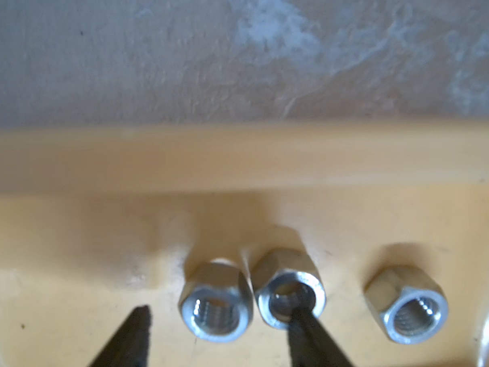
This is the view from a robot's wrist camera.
Report the depth value at the nut at (403, 296). Use cm. Roughly is fine.
9
check: width of the nut at (403, 296) < 1 cm?
Nope
